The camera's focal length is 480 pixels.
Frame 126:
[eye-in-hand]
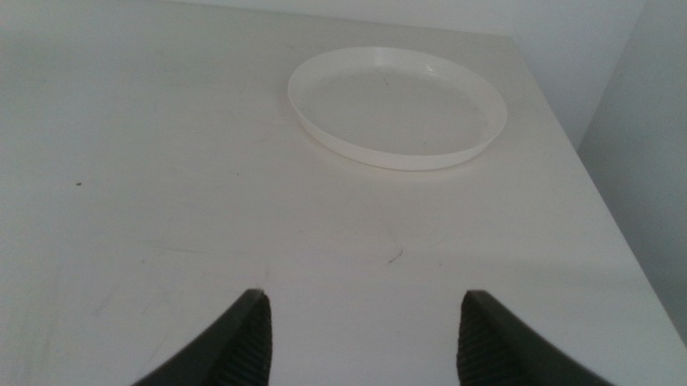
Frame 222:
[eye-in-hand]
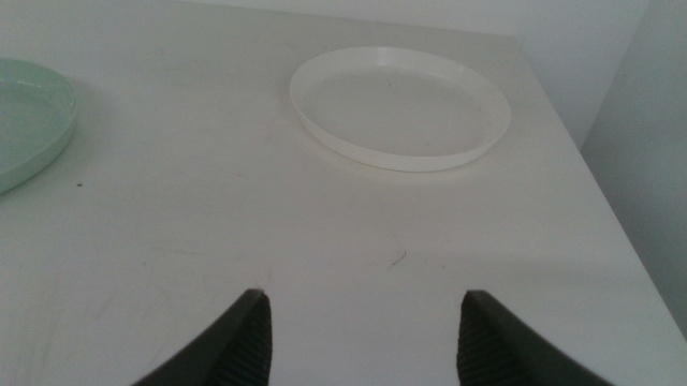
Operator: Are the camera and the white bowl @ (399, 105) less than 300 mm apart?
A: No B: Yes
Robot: A: No
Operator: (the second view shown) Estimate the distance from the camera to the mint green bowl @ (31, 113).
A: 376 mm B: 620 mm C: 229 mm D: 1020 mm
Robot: A: 376 mm
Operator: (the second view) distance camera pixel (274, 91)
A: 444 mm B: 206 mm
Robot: A: 444 mm
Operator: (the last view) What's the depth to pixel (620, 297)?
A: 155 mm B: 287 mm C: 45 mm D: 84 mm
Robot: B: 287 mm
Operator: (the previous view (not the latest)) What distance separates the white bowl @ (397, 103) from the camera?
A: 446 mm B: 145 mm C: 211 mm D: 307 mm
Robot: A: 446 mm
